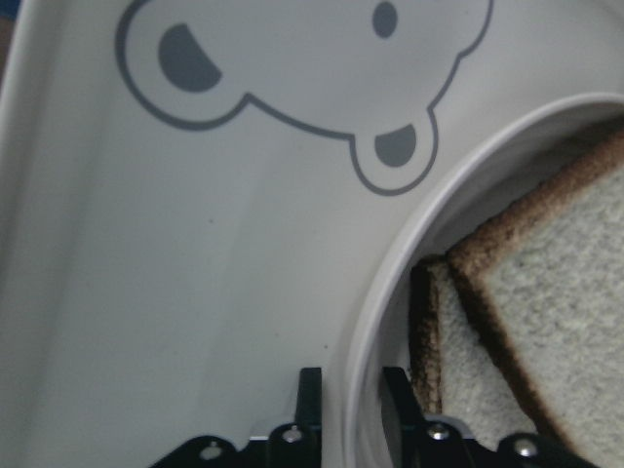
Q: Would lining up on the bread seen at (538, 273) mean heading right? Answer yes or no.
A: yes
